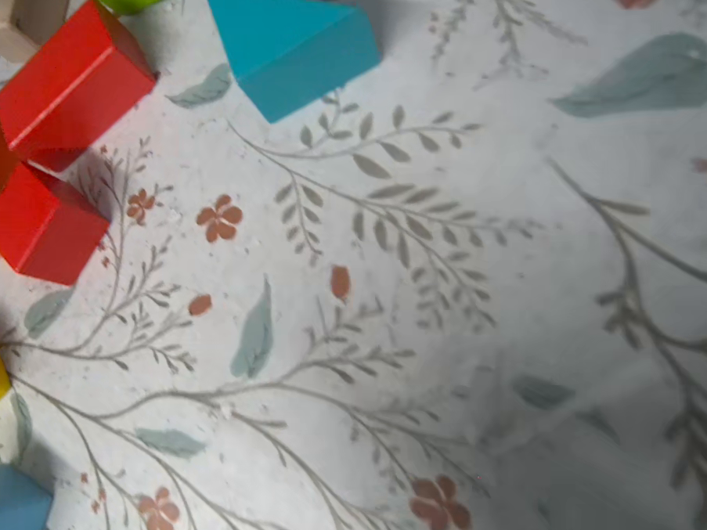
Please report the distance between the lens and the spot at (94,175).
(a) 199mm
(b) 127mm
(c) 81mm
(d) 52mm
(a)
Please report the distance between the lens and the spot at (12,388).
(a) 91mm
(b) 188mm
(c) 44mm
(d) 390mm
(b)
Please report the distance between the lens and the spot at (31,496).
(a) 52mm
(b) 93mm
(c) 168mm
(c)
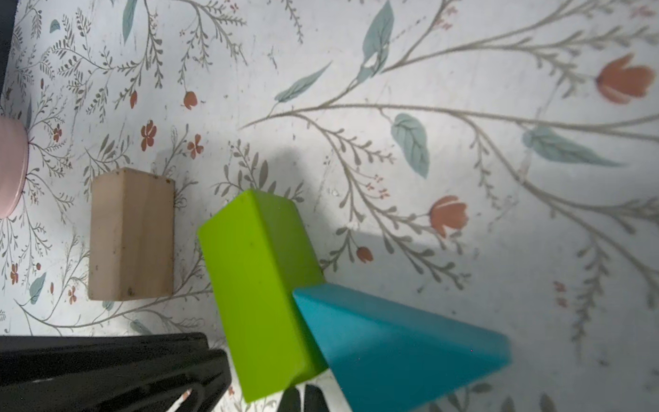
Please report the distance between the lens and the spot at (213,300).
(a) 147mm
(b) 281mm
(a)
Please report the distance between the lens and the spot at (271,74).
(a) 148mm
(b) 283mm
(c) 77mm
(a)
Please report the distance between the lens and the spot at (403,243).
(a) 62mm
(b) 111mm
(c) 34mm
(b)
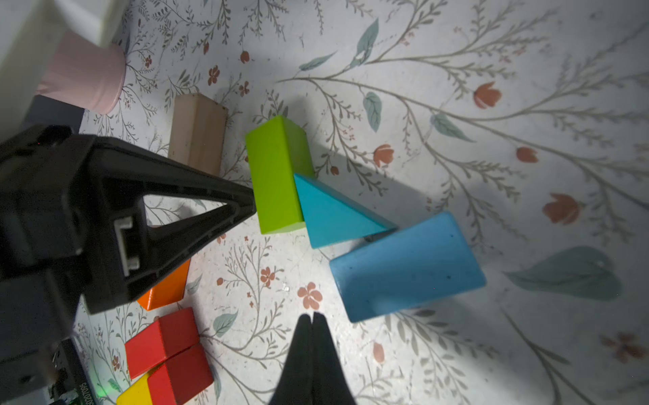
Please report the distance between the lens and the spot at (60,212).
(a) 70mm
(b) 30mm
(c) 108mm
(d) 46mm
(a)
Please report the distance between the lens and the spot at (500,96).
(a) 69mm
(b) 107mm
(b)
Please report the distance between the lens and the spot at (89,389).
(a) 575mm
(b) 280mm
(b)
